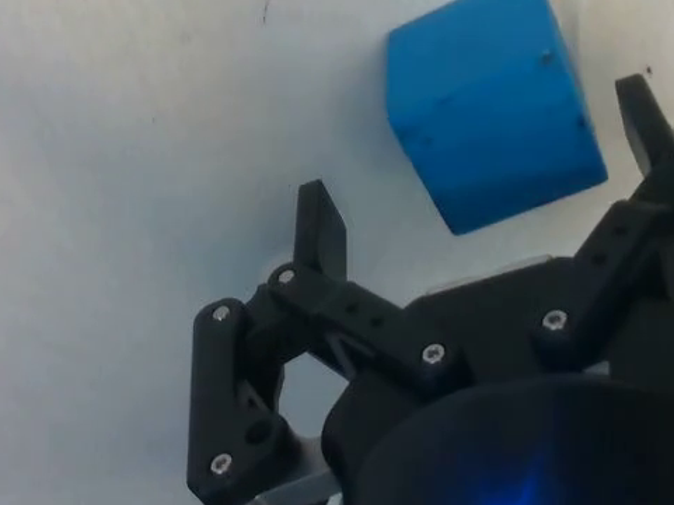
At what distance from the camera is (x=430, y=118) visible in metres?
0.234

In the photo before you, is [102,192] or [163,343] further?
[163,343]

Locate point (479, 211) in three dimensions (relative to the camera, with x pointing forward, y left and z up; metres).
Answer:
(0.252, -0.043, 0.012)

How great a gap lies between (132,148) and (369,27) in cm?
9.7

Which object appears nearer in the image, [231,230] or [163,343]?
[231,230]

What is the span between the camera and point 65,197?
32.5cm

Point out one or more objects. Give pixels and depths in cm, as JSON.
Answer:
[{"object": "cube", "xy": [493, 101], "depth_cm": 22.9}]

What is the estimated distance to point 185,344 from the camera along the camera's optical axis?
377 mm

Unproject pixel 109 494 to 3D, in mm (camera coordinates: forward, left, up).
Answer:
(459, 121, -129)

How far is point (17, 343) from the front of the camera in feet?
1.250

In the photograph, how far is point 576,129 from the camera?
231mm

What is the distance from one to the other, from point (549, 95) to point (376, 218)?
11.1 cm

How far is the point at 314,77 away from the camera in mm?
285

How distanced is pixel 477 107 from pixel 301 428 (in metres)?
0.229

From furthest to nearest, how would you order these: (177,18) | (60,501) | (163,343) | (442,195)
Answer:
(60,501)
(163,343)
(177,18)
(442,195)

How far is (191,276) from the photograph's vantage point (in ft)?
1.144

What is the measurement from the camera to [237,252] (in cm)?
33.9

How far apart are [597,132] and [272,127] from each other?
11.3 centimetres
